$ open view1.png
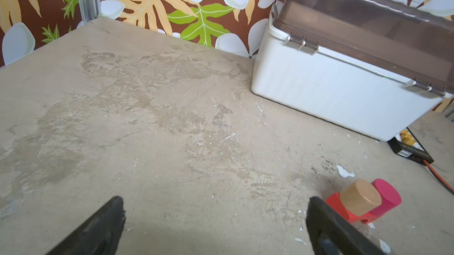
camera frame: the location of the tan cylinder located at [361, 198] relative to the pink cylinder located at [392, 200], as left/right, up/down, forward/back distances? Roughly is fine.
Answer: Left 4 centimetres / up 0 centimetres / back 0 centimetres.
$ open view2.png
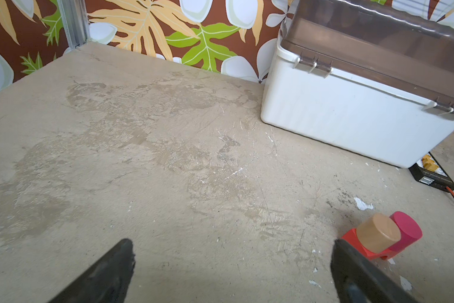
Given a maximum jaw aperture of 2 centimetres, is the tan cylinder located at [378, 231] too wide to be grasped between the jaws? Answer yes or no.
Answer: Yes.
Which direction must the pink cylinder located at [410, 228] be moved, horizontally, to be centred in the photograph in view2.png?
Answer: Left.
